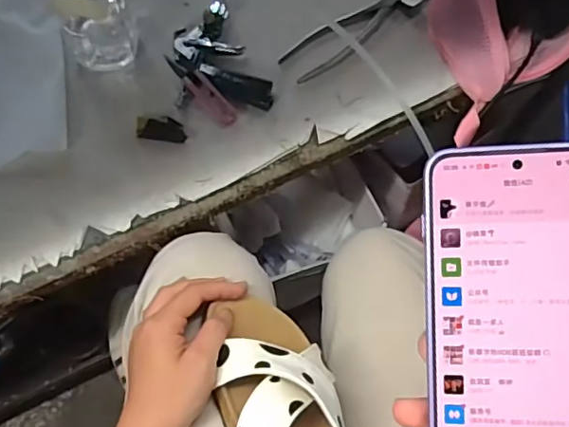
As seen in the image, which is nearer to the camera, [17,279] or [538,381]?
[538,381]

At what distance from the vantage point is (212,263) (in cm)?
49.6

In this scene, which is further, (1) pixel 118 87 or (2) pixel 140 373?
(1) pixel 118 87

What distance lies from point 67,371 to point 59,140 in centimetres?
45.9

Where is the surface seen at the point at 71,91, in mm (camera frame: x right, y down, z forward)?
(-223, -126, 580)

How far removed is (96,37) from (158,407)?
38.5 cm

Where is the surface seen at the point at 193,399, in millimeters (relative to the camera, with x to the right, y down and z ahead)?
(-64, 131, 378)

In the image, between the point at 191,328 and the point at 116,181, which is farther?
the point at 116,181

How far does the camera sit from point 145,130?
564 mm

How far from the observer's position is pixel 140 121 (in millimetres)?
566

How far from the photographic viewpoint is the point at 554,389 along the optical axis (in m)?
0.229

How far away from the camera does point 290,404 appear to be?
368mm

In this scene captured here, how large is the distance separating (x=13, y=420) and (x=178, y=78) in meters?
0.686

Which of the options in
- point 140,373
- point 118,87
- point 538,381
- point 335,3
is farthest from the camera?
point 335,3

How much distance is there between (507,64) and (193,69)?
32.9cm

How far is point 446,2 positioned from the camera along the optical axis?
60.2 cm

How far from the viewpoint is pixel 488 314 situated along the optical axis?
236 mm

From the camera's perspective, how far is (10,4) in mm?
592

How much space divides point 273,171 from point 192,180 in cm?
8.2

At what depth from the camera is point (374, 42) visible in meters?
0.635

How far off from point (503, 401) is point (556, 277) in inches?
2.29

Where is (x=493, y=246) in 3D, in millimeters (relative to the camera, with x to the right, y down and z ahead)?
(91, 15, 238)

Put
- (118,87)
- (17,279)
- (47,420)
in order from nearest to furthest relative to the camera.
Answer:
(17,279)
(118,87)
(47,420)
